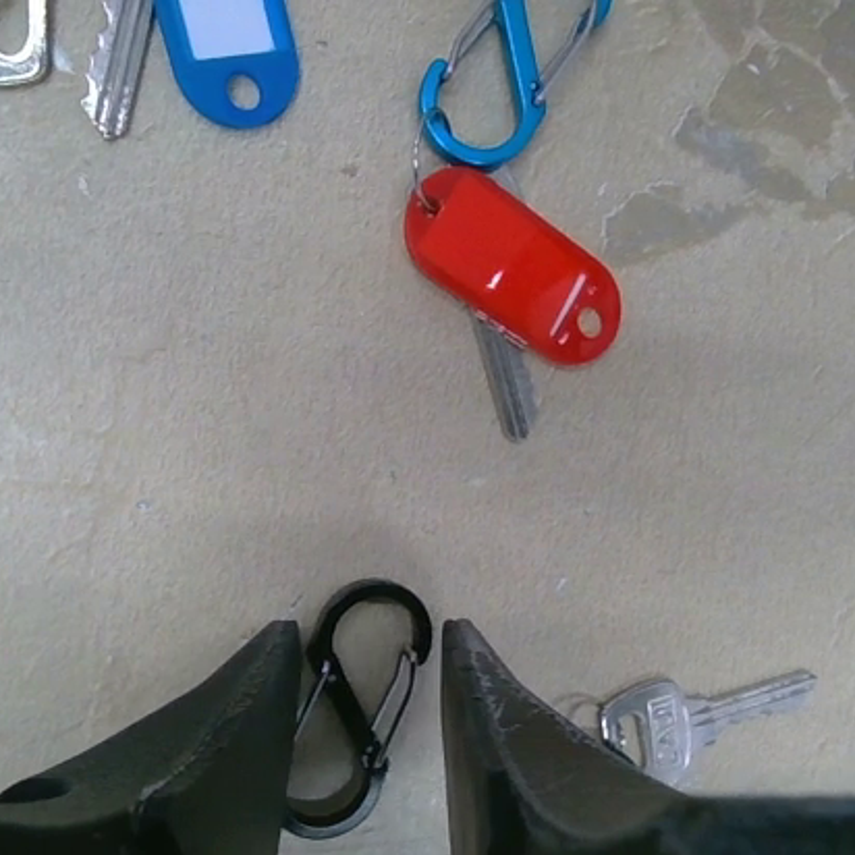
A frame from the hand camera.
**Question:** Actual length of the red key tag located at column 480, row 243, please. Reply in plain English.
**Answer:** Roughly 0.049 m.

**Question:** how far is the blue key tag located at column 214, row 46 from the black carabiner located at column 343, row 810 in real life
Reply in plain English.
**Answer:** Straight line: 0.142 m.

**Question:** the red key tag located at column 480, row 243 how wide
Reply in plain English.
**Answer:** Roughly 0.022 m.

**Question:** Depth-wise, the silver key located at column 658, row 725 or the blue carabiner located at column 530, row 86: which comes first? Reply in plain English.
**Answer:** Looks like the blue carabiner.

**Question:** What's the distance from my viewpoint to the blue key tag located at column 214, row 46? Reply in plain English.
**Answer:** Approximately 0.138 m.

